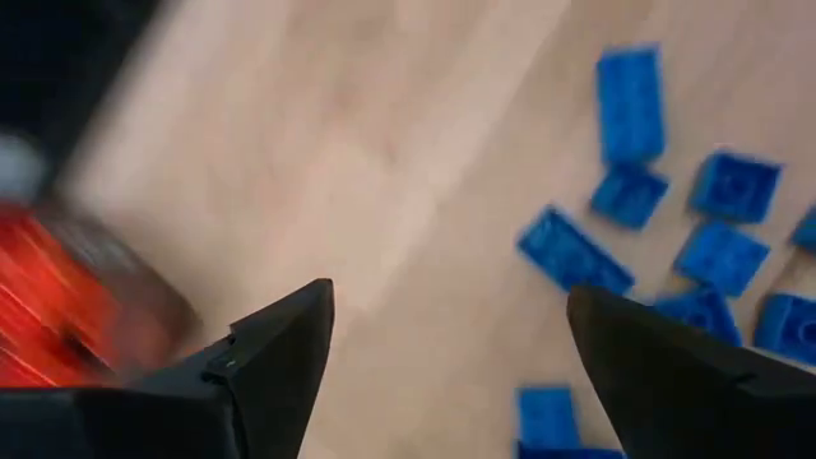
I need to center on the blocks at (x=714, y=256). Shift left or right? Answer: right
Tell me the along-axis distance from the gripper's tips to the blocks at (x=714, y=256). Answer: Still 115 millimetres.
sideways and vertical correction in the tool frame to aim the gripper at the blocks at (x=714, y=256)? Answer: It's 160 millimetres right and 35 millimetres down in the gripper's frame.
